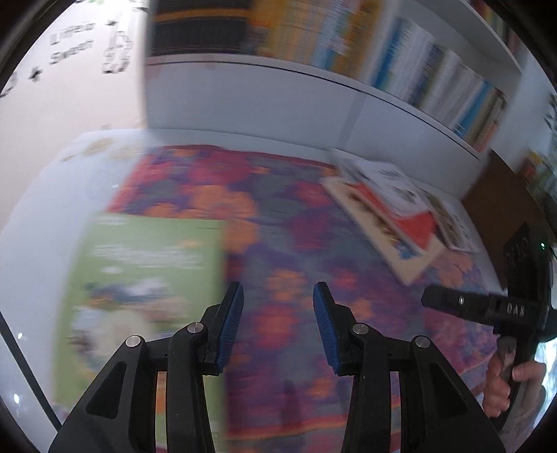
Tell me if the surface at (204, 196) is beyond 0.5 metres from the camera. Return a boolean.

false

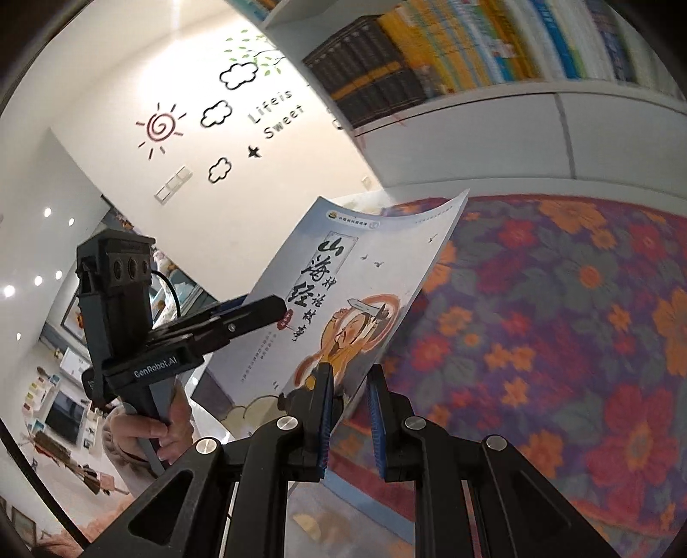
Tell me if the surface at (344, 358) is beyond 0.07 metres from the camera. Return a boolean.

true

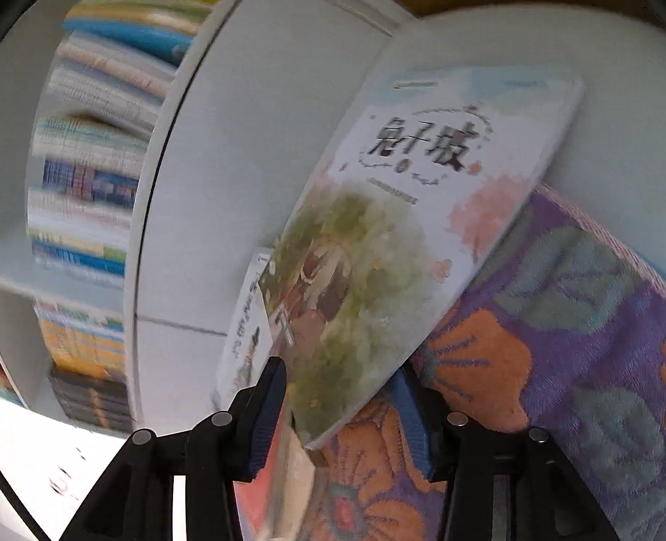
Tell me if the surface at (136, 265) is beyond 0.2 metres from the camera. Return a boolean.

true

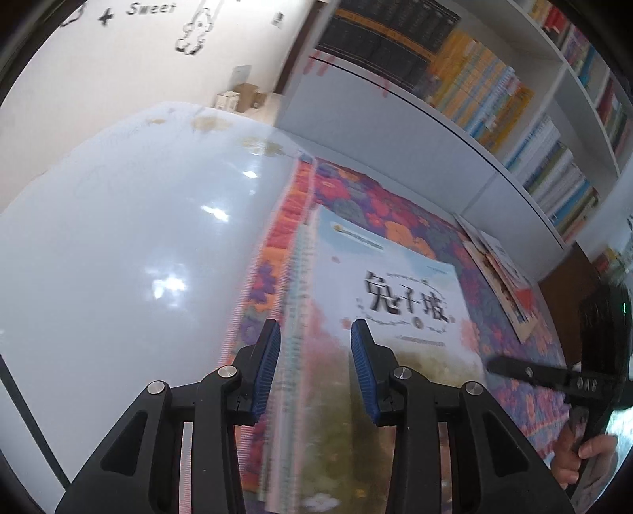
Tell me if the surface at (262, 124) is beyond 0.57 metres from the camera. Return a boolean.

false

